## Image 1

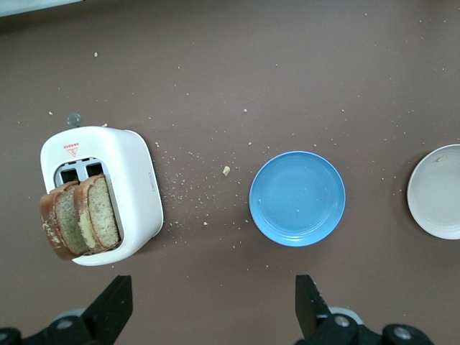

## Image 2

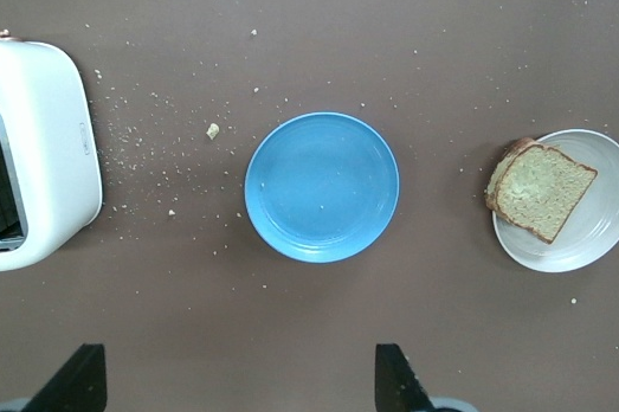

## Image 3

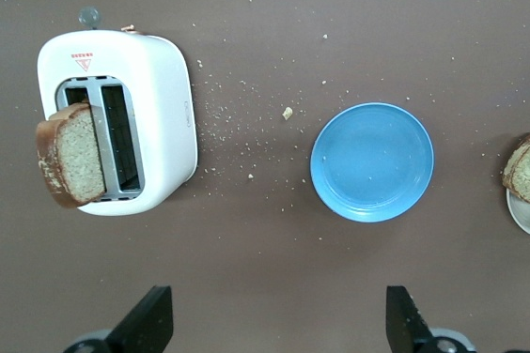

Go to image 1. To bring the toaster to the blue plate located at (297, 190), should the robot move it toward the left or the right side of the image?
right
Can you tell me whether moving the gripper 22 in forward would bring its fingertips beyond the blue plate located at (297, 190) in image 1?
Yes.
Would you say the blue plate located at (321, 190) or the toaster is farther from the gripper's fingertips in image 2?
blue plate
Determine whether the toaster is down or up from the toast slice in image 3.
up
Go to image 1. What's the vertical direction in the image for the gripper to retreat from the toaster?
down
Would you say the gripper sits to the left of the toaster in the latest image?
No.
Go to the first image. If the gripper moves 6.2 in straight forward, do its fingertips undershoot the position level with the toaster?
Yes.
